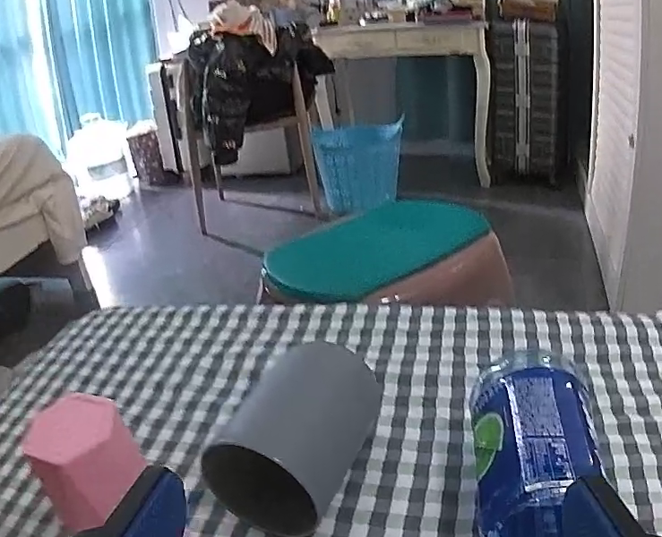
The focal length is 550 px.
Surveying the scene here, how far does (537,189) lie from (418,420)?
2.070 m

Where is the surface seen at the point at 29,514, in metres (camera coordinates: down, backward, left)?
(0.156, -0.302, 0.206)

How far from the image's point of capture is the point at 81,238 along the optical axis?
1.698 m

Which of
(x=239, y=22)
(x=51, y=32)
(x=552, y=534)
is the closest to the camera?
(x=552, y=534)

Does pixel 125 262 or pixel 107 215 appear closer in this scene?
pixel 125 262

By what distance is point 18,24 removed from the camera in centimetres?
296.5

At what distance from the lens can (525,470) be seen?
0.222m

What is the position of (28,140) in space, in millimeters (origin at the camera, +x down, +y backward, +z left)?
(-418, -1509, 944)

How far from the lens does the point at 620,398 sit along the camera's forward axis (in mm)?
337

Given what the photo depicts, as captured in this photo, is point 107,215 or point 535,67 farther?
point 107,215

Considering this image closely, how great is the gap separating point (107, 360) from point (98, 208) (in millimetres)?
2212

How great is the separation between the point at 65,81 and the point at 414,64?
2405 mm

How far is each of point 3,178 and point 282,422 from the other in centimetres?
153.3

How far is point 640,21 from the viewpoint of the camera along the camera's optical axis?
91.1cm

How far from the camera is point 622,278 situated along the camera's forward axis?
3.788 ft

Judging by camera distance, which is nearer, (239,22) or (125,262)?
(239,22)

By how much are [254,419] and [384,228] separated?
523 mm

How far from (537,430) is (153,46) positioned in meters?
3.431

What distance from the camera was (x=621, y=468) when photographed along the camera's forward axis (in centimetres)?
28.3

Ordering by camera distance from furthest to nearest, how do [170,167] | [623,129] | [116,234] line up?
[170,167] → [116,234] → [623,129]

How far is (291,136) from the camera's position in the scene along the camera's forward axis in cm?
263.4

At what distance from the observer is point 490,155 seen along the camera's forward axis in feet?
7.470

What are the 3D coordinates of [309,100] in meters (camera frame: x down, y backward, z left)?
(-0.650, -2.072, 0.090)
